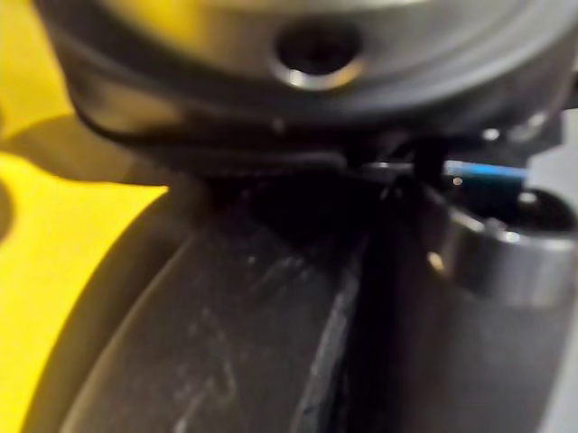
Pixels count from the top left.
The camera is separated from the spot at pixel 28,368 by 8.7 cm.
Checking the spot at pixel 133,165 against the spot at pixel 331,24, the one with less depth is the spot at pixel 331,24.
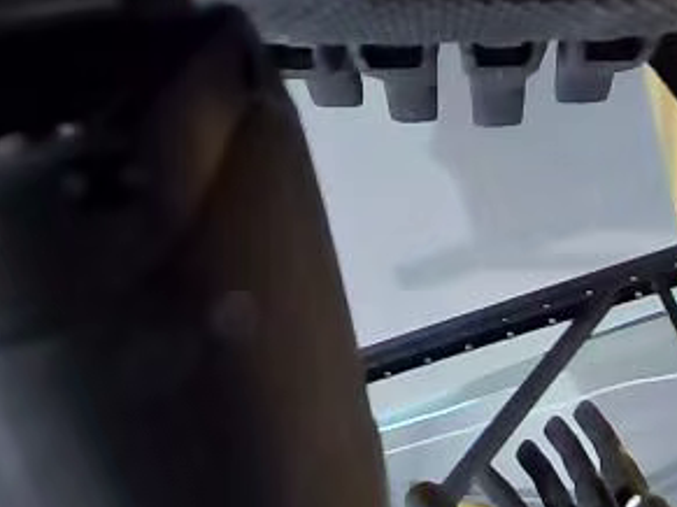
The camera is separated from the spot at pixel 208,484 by 5.4 cm.
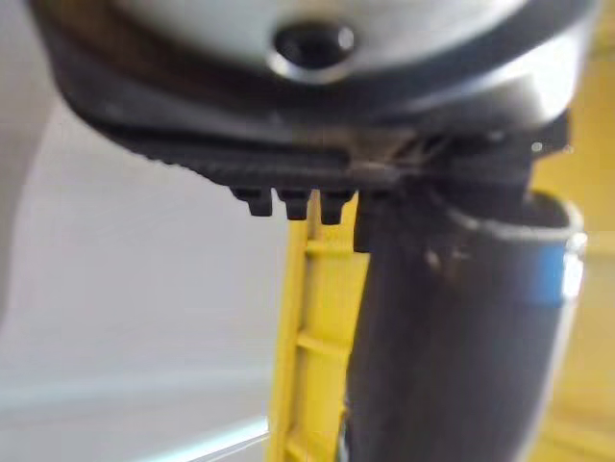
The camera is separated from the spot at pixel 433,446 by 5.7 cm.
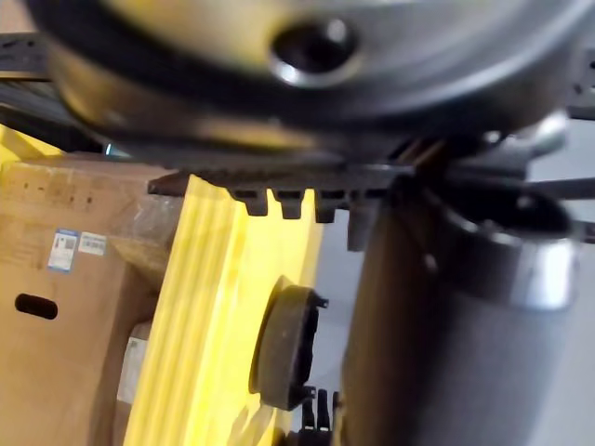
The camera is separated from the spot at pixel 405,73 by 4.0 cm.
